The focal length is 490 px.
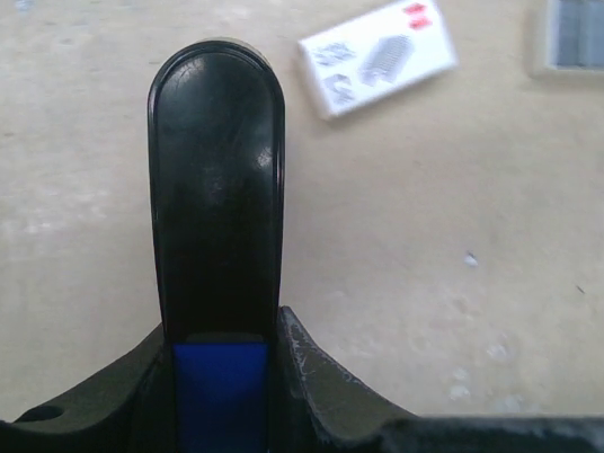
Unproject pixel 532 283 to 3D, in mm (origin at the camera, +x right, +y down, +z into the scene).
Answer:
(101, 25, 222)

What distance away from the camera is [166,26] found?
190mm

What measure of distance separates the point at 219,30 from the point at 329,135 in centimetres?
6.2

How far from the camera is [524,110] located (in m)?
0.22

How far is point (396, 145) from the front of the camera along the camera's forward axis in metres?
0.21

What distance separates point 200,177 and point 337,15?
13.5 cm

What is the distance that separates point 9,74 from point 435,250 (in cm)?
18.8

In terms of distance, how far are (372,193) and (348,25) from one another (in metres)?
0.07

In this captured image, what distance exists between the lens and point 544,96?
0.22m

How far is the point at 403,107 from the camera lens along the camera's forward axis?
0.685 ft

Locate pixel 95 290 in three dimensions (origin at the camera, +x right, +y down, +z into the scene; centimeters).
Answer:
(-8.4, 2.6, 18.9)

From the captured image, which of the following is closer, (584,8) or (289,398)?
(289,398)

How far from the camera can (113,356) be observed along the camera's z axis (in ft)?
0.63

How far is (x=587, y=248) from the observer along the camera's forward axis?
22.6 centimetres

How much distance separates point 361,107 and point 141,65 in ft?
0.30

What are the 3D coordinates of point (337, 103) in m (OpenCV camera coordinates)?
(0.013, -0.047, 0.188)

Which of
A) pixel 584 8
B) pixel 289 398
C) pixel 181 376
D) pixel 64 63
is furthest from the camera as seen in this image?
pixel 584 8

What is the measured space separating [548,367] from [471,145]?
0.346 feet

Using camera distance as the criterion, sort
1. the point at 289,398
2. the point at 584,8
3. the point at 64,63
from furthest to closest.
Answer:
the point at 584,8, the point at 64,63, the point at 289,398

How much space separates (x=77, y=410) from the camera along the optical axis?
0.235 feet

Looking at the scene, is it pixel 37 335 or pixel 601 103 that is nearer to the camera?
pixel 37 335

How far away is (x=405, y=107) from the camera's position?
0.686ft

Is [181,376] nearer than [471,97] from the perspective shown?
Yes
